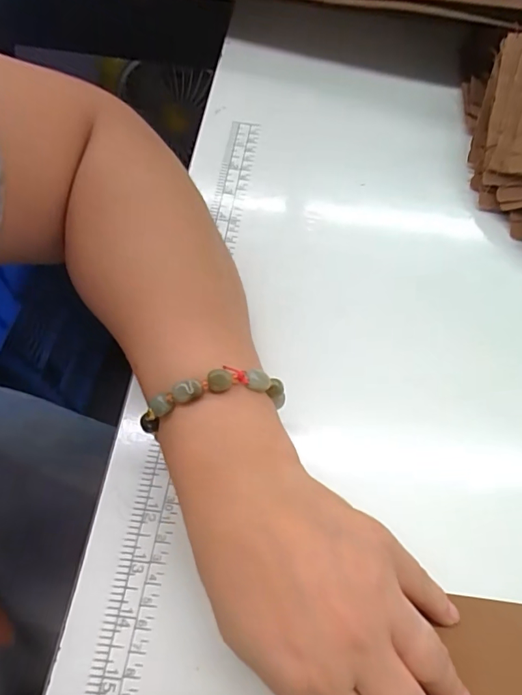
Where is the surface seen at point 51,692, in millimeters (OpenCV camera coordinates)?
(-96, 160, 196)

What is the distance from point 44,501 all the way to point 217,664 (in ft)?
0.612

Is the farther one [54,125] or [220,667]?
[54,125]

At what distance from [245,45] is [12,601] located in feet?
1.588

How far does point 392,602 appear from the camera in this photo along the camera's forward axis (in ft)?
0.550

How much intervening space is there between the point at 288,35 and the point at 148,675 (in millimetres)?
523

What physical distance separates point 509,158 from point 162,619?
37.2 centimetres

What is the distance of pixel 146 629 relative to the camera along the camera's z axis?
0.684 feet

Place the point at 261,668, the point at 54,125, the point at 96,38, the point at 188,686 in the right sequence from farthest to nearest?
the point at 96,38
the point at 54,125
the point at 188,686
the point at 261,668

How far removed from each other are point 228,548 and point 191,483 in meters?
0.031

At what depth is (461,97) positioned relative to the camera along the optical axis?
39.2cm

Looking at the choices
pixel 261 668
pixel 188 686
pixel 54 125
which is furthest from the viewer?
pixel 54 125

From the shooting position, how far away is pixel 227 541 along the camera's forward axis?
0.584 feet

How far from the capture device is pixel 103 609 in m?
0.213

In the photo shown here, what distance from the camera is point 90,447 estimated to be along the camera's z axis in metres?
0.362

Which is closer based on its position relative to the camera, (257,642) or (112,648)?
(257,642)

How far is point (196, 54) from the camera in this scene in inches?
20.69

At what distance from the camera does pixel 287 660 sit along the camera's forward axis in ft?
0.517

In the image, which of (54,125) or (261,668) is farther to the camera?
(54,125)

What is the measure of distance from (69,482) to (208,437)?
191 mm

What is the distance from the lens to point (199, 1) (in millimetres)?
447

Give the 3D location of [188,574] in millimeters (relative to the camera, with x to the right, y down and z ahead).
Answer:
(-37, 119, 221)

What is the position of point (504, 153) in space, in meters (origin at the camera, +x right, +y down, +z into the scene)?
(0.178, -0.138, 0.327)
